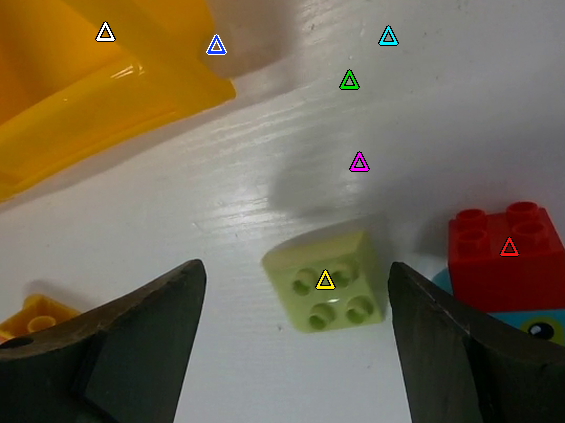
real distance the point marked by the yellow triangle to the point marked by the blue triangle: 0.095 m
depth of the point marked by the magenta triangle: 0.149 m
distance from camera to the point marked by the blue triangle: 0.151 m
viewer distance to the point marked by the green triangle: 0.139 m
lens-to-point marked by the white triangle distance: 0.100 m
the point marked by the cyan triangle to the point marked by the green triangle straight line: 0.019 m
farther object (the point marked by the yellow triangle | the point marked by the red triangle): the point marked by the yellow triangle
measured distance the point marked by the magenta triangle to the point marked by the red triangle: 0.058 m
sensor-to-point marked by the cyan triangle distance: 0.129 m
